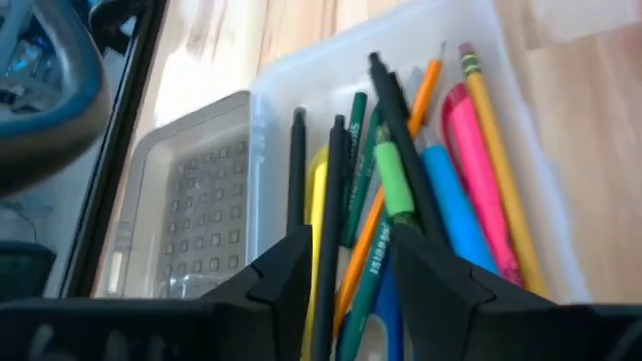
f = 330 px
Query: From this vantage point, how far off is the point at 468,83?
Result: 0.153 m.
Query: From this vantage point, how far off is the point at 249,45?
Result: 0.275 m.
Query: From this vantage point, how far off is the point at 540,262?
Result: 0.130 m.
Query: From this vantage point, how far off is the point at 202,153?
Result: 0.260 m.
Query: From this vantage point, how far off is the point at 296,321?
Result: 0.077 m.
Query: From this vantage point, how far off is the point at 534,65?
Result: 0.153 m.
